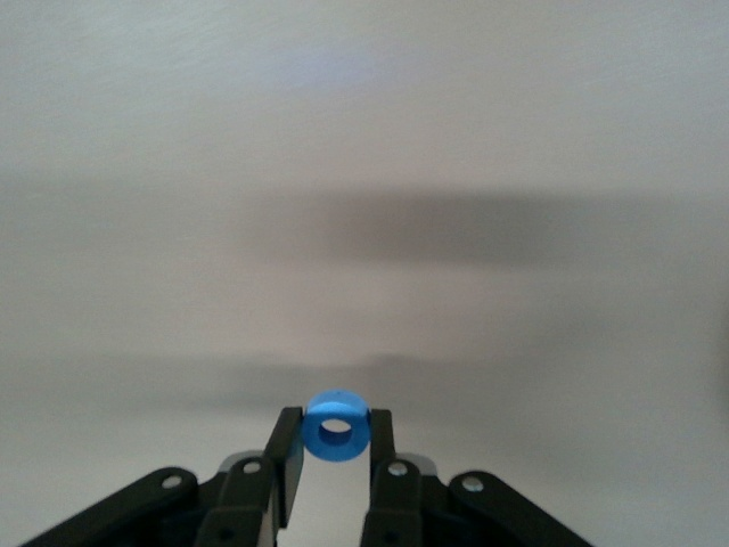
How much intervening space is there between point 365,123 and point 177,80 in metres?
0.074

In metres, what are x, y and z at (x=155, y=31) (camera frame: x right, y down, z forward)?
(-0.079, -0.091, 0.162)

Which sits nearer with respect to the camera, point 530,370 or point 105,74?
point 105,74

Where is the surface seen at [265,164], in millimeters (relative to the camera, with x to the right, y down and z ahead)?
(-41, -45, 179)

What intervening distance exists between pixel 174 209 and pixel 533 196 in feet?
0.495

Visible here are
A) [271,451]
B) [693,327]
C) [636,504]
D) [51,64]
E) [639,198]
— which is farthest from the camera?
[636,504]

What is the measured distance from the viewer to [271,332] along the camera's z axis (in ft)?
0.666

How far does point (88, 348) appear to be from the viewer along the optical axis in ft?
0.667

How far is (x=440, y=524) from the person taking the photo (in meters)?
0.106

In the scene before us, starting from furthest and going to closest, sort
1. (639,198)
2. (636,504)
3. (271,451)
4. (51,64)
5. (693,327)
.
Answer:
(636,504)
(693,327)
(639,198)
(51,64)
(271,451)

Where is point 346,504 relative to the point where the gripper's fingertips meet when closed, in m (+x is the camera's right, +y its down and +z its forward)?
(0.000, 0.065, 0.075)

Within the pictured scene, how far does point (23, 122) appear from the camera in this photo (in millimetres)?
171

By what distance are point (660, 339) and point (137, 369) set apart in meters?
0.250

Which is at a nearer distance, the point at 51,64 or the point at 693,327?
the point at 51,64

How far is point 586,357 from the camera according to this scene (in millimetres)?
212

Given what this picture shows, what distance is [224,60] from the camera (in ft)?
0.544

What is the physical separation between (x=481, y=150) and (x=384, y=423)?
0.113m

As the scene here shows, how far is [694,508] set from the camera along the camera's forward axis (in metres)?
0.246

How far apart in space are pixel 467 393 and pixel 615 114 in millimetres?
139

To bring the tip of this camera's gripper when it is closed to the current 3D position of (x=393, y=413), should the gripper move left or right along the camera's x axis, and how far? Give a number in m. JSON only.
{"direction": "right", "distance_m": 0.024}

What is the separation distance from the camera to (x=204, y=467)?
8.96 inches

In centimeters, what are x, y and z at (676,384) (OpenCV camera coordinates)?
(15.5, 5.5, 21.9)

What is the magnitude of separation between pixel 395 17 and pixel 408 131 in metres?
0.041

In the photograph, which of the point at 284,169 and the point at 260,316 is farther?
the point at 260,316

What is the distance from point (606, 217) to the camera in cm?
18.9

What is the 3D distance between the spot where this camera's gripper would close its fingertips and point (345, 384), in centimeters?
5.0

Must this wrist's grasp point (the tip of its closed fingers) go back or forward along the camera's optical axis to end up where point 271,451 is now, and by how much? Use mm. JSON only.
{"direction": "back", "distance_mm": 35}
